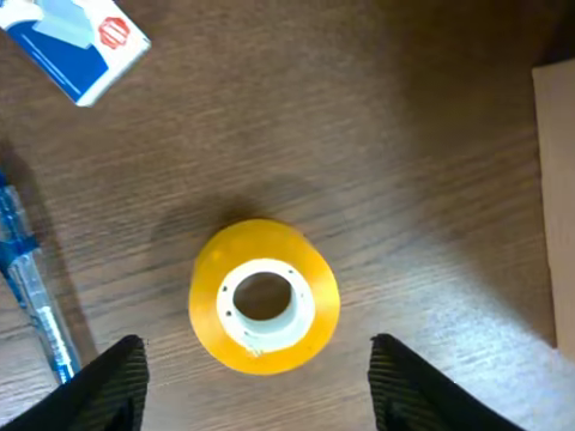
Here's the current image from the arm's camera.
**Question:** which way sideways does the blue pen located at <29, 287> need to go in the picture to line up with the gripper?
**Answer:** right

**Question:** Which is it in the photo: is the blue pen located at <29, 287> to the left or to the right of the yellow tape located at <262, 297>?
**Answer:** left

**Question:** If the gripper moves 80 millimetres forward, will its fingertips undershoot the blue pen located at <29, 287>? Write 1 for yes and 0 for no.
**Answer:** 0

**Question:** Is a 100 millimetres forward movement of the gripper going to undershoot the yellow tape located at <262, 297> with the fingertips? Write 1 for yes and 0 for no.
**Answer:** 0

